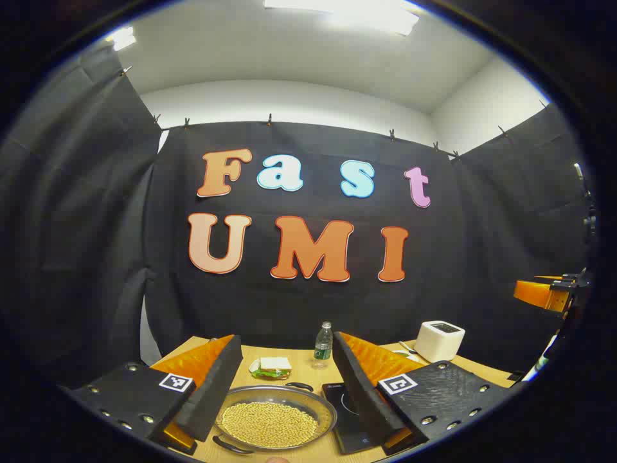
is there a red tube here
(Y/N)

N.

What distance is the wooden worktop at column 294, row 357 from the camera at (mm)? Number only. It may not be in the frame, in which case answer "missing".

690

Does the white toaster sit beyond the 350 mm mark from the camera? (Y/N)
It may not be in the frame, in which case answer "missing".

Y.

